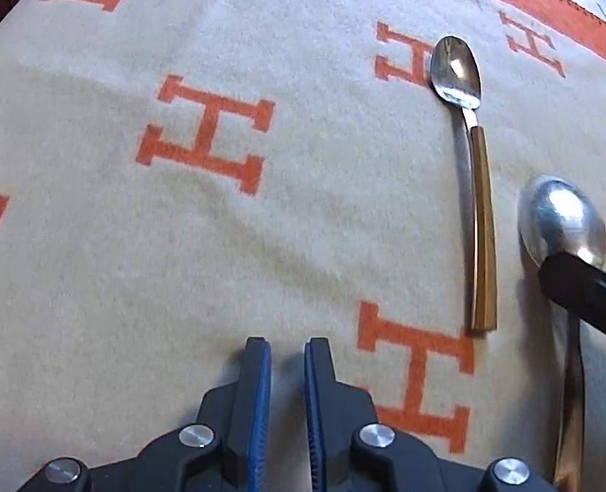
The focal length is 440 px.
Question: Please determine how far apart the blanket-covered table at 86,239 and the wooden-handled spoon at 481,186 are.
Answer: My estimate is 5.8 inches.

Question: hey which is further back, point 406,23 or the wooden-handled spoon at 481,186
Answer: Point 406,23, it's more distant.

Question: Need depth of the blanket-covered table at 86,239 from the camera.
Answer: It's 5.1 inches away.

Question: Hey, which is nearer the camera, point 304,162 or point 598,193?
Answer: Point 304,162 is nearer.

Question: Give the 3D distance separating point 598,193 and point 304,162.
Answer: They're about 6.3 inches apart.

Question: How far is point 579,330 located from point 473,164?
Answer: Estimated: 3.3 inches.

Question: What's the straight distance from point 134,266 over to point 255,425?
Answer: Looks like 2.8 inches.

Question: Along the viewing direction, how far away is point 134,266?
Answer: Around 5.1 inches.

